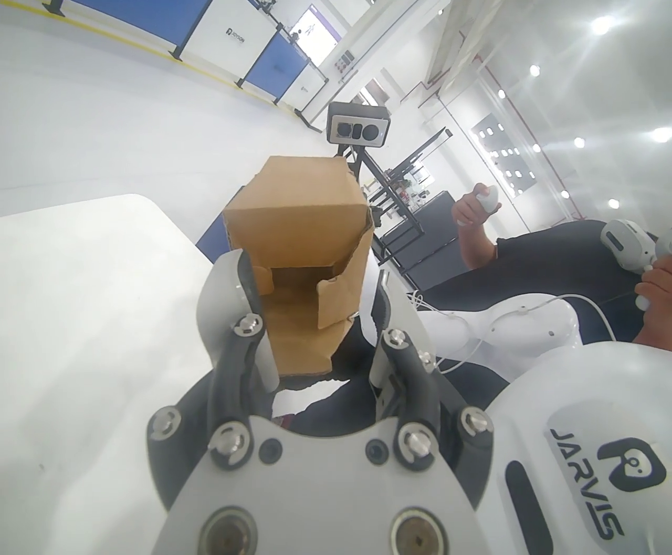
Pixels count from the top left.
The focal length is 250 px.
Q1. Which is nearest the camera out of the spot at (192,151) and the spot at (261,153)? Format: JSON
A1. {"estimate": "spot at (192,151)"}

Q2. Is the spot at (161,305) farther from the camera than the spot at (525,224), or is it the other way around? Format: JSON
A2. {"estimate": "spot at (525,224)"}

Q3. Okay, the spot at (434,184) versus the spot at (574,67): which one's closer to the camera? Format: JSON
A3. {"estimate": "spot at (574,67)"}

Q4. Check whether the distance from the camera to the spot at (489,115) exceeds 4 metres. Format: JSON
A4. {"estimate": true}

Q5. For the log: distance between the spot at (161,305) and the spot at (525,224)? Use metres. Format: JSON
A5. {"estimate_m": 7.69}

